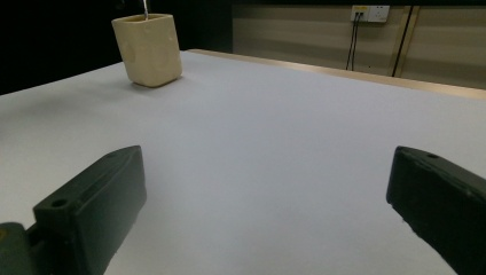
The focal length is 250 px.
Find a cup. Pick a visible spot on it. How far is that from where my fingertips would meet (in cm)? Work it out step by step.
Where the fingertips would meet: at (262, 151), depth: about 11.2 cm
Cup: at (148, 48), depth: about 39.9 cm
Forward = object depth - fingertip depth = 39.9 - 11.2 = 28.7 cm
Right of the fingertips: about -16.0 cm
Down from the fingertips: about -14.9 cm
Straight-line distance = sqrt(forward^2 + right^2 + down^2) = sqrt(28.7^2 + (-16.0)^2 + (-14.9)^2) = 36.1 cm
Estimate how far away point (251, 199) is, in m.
0.206
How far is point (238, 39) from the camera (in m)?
1.776
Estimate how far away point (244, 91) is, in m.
0.400
